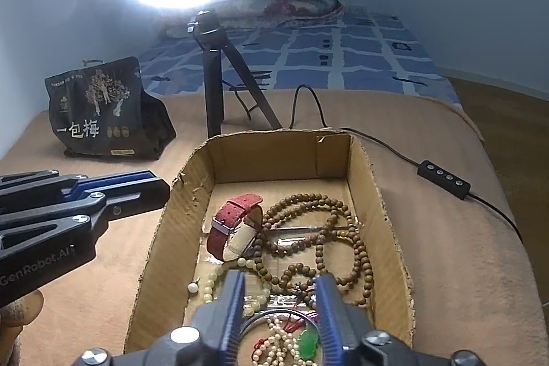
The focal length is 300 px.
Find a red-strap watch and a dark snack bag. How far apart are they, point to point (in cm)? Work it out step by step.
Red-strap watch: at (236, 224), depth: about 23.7 cm
Dark snack bag: at (102, 113), depth: about 39.7 cm
Offset across the image: about 28.0 cm
Depth offset = 39.7 - 23.7 = 16.0 cm
Straight-line distance = sqrt(offset across the image^2 + depth offset^2) = sqrt(28.0^2 + 16.0^2) = 32.2 cm
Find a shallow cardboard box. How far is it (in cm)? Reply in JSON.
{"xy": [274, 164], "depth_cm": 33.8}
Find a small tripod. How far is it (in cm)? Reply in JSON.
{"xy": [206, 28], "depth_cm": 31.4}
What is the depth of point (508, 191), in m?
0.779
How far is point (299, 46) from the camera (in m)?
0.801
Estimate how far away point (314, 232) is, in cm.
29.0
